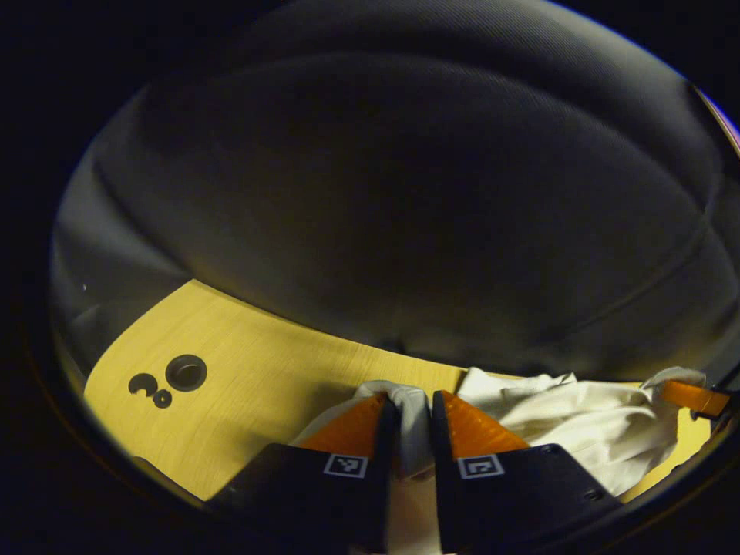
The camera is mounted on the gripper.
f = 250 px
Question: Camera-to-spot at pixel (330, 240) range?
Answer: Estimated at 141 millimeters.

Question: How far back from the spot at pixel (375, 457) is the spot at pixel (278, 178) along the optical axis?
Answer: The spot at pixel (278, 178) sits 57 millimeters further back.

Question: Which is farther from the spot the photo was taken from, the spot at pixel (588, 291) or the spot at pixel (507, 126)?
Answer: The spot at pixel (588, 291) is deeper.

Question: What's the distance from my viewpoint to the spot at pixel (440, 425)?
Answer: It's roughly 84 millimeters from the lens.

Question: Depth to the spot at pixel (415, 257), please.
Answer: Roughly 130 millimeters from the viewpoint.

